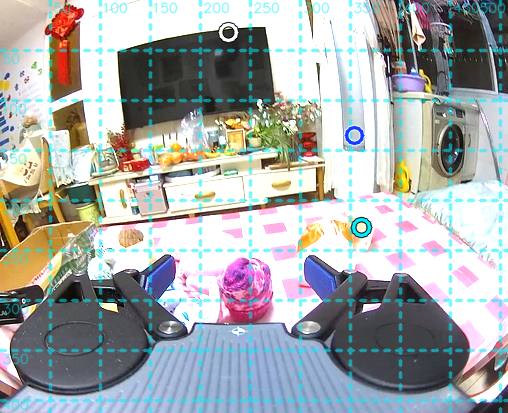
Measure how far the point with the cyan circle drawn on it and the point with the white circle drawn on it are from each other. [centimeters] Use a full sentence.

The actual distance between the point with the cyan circle drawn on it and the point with the white circle drawn on it is close to 173.1 centimeters.

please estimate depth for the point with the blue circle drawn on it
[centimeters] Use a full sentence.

The depth of the point with the blue circle drawn on it is 139.4 centimeters.

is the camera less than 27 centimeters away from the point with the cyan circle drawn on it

No

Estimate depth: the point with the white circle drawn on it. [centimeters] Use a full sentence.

The picture puts the point with the white circle drawn on it at a depth of 135.6 centimeters.

